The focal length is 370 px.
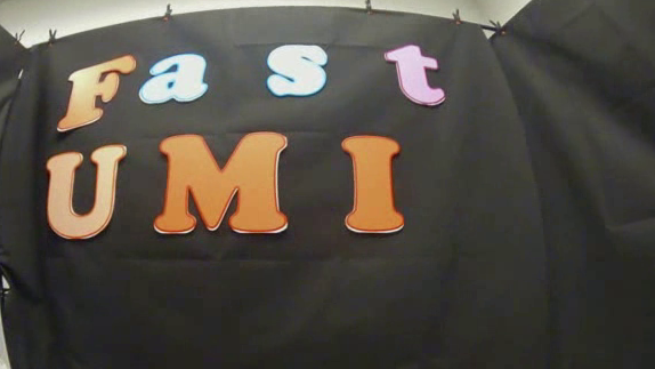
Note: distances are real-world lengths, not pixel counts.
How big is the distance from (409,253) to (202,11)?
1.307 meters

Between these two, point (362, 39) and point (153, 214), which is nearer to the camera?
point (153, 214)

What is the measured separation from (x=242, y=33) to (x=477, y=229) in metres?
1.112

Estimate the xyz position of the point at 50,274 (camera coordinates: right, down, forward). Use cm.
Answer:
(-94.5, 30.7, 98.7)

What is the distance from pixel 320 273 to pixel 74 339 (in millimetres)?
867

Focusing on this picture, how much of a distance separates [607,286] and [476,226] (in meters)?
0.457

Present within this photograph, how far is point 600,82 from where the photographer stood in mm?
903

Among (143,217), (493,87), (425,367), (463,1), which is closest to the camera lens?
(425,367)

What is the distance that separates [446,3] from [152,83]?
2011mm

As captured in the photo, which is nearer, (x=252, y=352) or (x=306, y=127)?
(x=252, y=352)

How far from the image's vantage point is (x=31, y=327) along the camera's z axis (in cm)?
96.1

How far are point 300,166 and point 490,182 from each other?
0.579m

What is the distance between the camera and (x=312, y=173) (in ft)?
3.516

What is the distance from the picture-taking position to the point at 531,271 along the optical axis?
3.228 ft

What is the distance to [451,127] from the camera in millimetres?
1151

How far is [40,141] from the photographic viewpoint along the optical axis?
111.7 centimetres

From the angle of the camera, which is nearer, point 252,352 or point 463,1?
point 252,352

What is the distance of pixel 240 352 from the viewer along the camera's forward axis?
90.0 cm

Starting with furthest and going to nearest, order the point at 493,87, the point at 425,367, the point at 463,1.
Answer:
the point at 463,1, the point at 493,87, the point at 425,367

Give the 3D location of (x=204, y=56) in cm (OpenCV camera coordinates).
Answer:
(-42.2, -54.1, 122.4)

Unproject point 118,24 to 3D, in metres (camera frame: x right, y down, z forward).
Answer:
(-0.875, -0.854, 1.314)

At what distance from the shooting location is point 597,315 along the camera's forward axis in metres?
0.809

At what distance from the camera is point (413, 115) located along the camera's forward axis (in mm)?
1158
